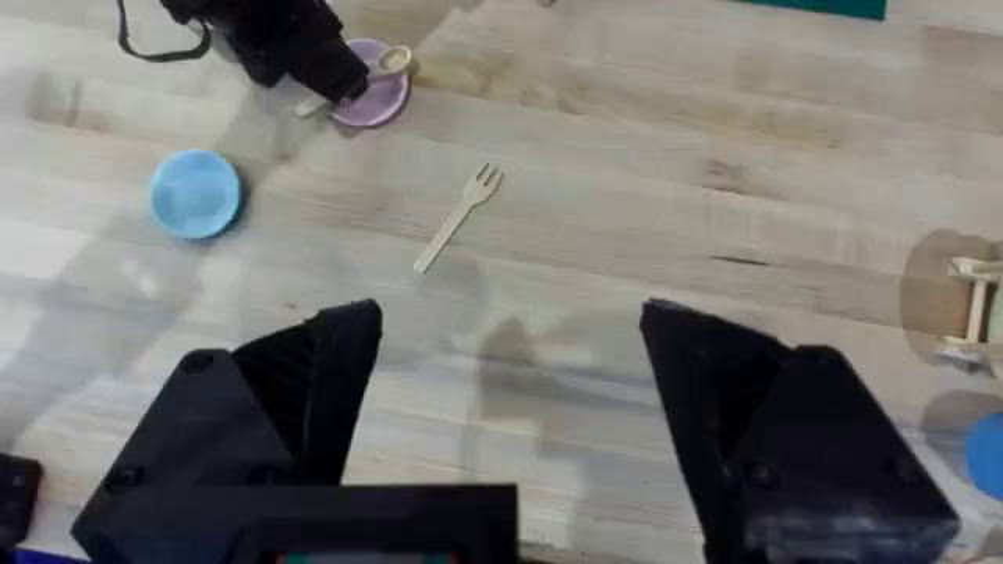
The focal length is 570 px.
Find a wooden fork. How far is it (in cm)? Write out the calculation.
Pixel: (481, 185)
Edge pixels: (413, 264), (496, 168)
Size in pixels = √((496 − 413)² + (264 − 168)²) = 127 px
Physical size ≈ 11.0 cm
Depth = focal length × physical size ÷ size in pixels = 570 × 11.0 ÷ 127 = 49.4 cm
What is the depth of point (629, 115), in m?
0.503
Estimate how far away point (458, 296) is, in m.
0.491
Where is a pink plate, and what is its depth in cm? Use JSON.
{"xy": [378, 107], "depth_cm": 50.1}
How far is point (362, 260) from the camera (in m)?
0.496
